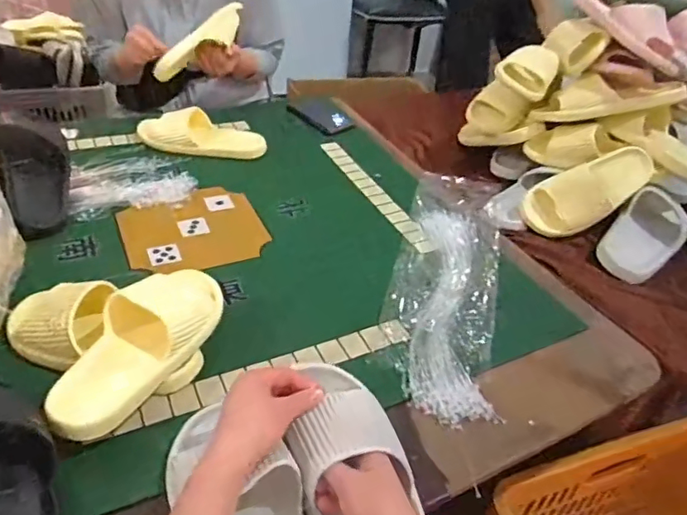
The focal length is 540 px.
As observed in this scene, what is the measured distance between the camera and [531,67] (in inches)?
42.36

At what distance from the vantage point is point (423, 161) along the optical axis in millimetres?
1208

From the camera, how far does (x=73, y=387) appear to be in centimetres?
56.4

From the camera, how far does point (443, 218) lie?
93.1 cm

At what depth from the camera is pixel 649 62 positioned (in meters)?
0.981

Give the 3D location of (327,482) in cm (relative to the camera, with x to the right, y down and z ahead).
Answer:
(-1.4, 19.9, 47.8)

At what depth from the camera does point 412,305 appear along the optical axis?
75.9cm

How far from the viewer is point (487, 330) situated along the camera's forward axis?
71.2 cm

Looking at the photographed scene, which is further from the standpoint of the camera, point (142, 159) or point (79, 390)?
point (142, 159)

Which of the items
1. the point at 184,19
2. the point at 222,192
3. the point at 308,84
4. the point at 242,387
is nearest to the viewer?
the point at 242,387

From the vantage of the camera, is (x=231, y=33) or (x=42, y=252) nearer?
(x=42, y=252)

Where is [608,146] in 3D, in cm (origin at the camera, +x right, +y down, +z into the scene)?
(49.8, -20.7, 100.4)

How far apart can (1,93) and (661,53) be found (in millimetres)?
1685

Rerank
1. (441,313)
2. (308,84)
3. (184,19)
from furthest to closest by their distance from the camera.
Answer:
(308,84), (184,19), (441,313)

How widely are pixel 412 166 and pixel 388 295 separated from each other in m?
0.396

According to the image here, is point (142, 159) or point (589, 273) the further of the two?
point (142, 159)

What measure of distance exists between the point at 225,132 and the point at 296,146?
147mm

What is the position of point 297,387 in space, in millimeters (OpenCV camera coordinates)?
(-45, 129, 535)

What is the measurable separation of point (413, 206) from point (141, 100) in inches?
33.94

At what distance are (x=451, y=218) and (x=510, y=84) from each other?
315mm

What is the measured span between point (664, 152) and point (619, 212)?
148 mm

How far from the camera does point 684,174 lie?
0.997 metres

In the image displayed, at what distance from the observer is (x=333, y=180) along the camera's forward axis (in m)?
1.035
